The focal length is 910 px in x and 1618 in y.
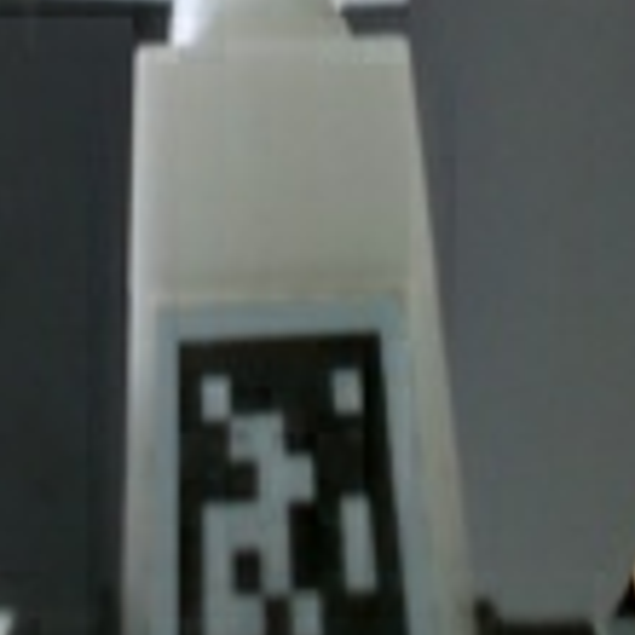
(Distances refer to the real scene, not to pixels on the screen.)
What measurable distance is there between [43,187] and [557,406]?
160 millimetres

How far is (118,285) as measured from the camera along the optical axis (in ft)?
0.75

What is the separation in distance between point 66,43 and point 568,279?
143mm

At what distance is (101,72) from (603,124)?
0.12 meters

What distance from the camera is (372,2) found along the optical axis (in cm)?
20.2

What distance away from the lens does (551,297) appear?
0.859 feet

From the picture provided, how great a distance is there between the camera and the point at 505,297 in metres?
0.26

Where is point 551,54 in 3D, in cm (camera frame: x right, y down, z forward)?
(5.5, -3.5, 21.9)

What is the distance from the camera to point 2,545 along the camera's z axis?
0.895 ft

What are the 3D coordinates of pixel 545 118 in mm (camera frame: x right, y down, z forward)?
(56, -28, 229)

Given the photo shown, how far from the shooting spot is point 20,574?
28.2cm

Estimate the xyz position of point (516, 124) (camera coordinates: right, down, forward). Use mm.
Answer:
(49, -27, 228)

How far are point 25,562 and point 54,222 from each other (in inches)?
3.47

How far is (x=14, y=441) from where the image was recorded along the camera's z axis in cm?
25.1

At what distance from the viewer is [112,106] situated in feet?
0.67

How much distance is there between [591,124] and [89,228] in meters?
0.12

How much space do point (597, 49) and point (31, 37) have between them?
0.13m

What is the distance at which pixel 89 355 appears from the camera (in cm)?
24.0
